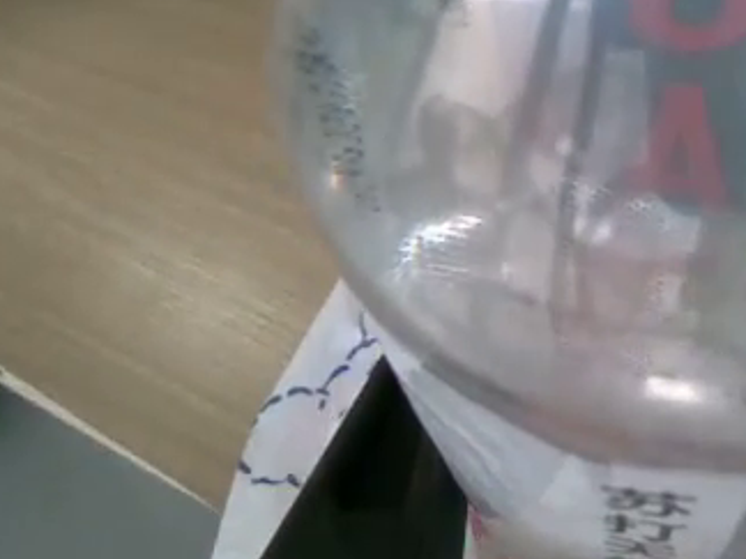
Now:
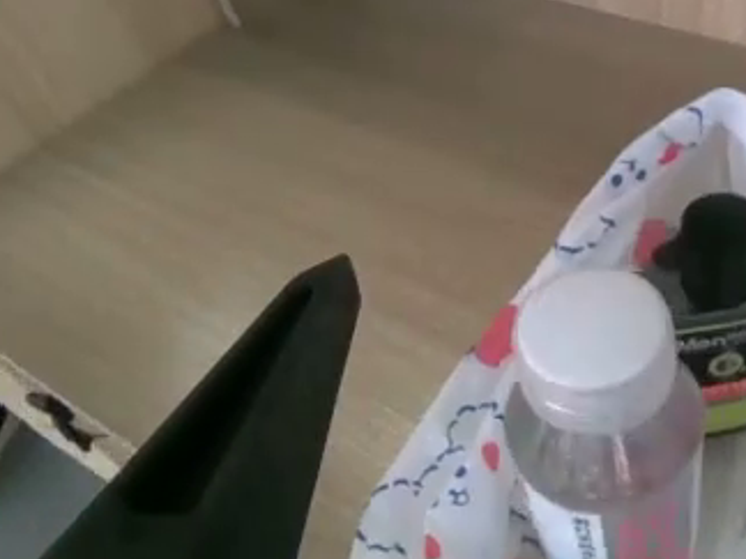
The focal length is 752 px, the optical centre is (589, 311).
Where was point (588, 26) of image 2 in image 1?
out of view
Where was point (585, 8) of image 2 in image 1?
out of view
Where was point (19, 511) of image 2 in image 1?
out of view
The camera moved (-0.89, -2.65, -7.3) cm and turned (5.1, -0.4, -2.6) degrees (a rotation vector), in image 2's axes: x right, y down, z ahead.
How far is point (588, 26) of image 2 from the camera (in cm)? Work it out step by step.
Same point in image 1: out of view, so can't triangulate
Depth by eye ≈ 62.6 cm
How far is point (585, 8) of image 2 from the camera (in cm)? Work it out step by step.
Same point in image 1: out of view, so can't triangulate
Depth by eye ≈ 63.0 cm
